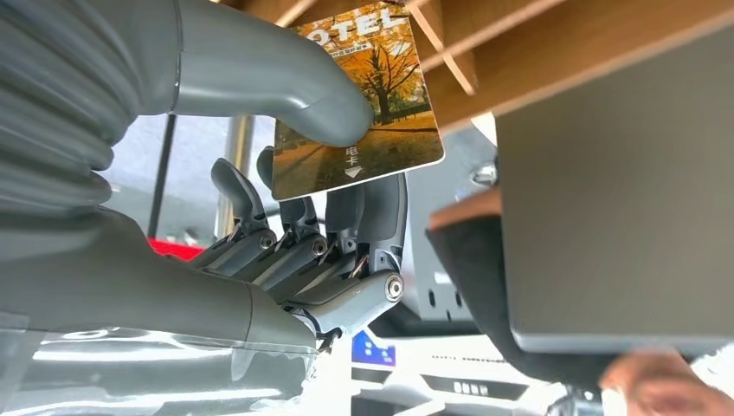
* **3D distance between point (500, 126) and point (518, 42):** 1.7 in.
* **point (411, 237) behind point (518, 42) (depth):** 36.3 in.
* **spatial distance point (510, 78) to point (507, 175):** 1.8 in.
* **sensor-to-point (500, 126) distance:** 7.8 in.
* **true distance point (411, 237) to point (524, 36):** 36.9 in.
